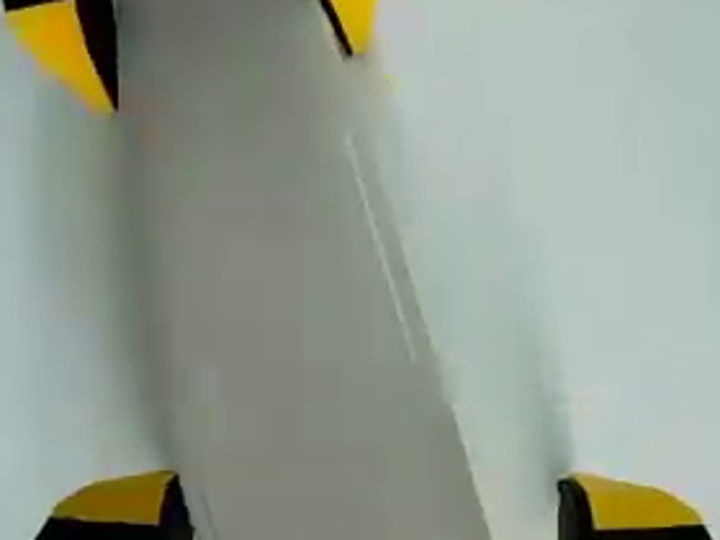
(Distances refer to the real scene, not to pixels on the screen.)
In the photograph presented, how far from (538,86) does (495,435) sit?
0.098m

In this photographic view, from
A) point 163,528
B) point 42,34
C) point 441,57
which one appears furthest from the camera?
point 441,57

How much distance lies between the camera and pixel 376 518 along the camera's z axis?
0.305 feet

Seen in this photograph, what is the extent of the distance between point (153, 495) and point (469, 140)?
116mm

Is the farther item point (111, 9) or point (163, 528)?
point (111, 9)

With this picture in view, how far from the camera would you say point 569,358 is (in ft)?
0.413

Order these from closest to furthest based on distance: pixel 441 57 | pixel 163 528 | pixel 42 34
pixel 163 528
pixel 42 34
pixel 441 57

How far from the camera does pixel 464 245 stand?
0.441ft

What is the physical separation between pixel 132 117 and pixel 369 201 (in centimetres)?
7.0

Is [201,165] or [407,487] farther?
[201,165]

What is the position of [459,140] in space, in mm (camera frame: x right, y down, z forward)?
(27, -35, 142)

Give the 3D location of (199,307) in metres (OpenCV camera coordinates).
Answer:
(-0.033, 0.008, 0.109)

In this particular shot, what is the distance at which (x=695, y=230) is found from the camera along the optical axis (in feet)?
0.436

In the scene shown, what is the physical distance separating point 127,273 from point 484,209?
96 mm

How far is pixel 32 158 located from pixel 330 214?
0.105 metres

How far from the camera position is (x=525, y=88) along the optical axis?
146 millimetres

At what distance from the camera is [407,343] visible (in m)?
0.104

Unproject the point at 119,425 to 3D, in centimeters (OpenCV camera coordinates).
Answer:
(-6.1, 4.0, 12.5)

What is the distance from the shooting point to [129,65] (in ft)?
0.440

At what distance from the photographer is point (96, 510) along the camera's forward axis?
0.085 meters

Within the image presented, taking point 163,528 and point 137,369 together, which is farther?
point 137,369

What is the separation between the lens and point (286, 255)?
11.0cm

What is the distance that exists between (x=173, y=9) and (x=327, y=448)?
121 millimetres
